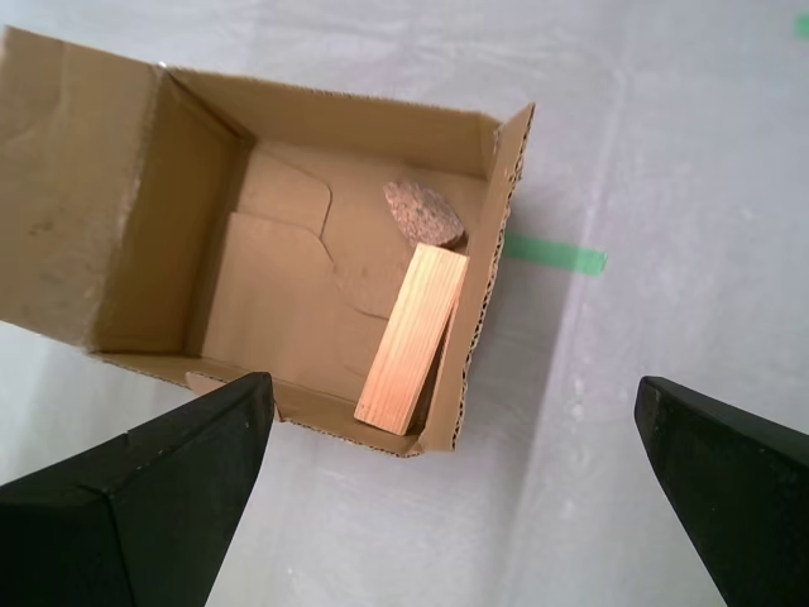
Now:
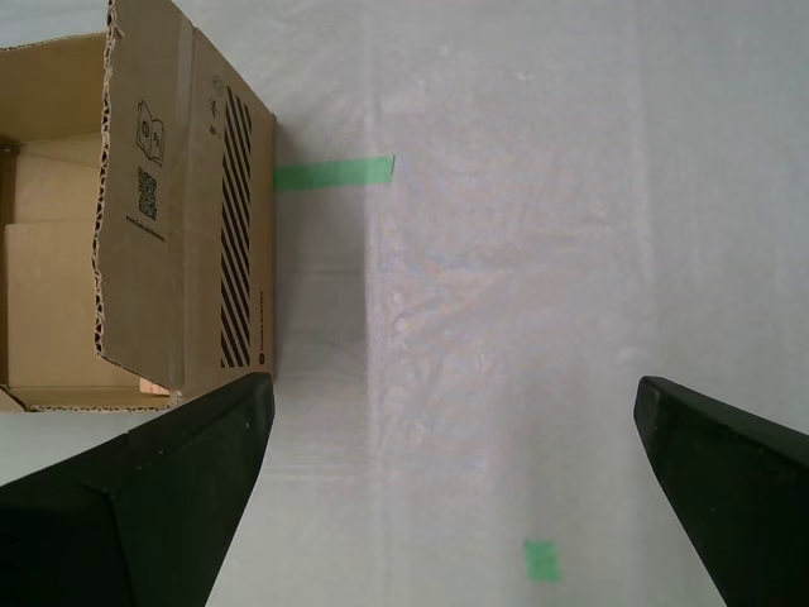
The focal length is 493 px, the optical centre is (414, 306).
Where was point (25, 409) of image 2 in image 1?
[280, 419]
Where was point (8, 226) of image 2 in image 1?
[232, 214]
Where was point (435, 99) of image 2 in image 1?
[659, 212]
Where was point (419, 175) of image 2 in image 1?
[626, 278]
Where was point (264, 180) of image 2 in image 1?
hidden
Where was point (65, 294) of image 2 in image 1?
[270, 289]
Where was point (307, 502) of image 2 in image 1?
[448, 538]
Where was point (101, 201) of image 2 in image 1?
[483, 322]
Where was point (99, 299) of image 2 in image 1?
[463, 404]
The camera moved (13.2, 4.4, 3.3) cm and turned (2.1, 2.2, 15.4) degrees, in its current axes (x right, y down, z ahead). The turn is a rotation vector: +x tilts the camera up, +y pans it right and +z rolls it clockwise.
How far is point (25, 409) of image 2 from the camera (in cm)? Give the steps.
In image 1: (280, 419)
Lens distortion: small
Corrected for the turn = (280, 419) rotated by (-2.1, -2.2, -15.4) degrees = (296, 474)
Parallax in x = 296 - 25 = 271 px
Pixels from centre = 296 - 414 = -118 px
Depth = (focal length * move right - pixels from centre * move ahead) / parallax = (493 * 13.2 - (-118) * 3.3) / 271 = (6507.6 - (-389.4)) / 271 = 6897 / 271 = 25.5 cm
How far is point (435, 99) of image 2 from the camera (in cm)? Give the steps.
In image 1: (659, 212)
Lens distortion: small
Corrected for the turn = (659, 212) rotated by (-2.1, -2.2, -15.4) degrees = (604, 174)
Parallax in x = 604 - 435 = 169 px
Pixels from centre = 604 - 414 = 190 px
Depth = (focal length * move right - pixels from centre * move ahead) / parallax = (493 * 13.2 - 190 * 3.3) / 169 = (6507.6 - 627) / 169 = 5880.6 / 169 = 34.8 cm
